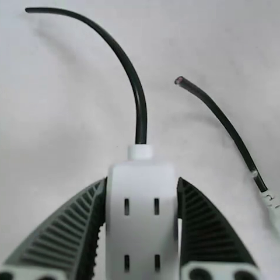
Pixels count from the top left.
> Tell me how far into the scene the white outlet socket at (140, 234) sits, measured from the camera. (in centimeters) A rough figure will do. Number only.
11
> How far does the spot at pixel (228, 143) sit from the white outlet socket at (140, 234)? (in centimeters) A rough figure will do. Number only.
11
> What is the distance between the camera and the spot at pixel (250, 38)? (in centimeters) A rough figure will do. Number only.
17
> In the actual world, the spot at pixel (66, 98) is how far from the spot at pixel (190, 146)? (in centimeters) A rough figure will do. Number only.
10
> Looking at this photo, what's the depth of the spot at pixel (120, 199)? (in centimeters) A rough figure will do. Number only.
11
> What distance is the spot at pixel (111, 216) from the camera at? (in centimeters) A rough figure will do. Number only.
11
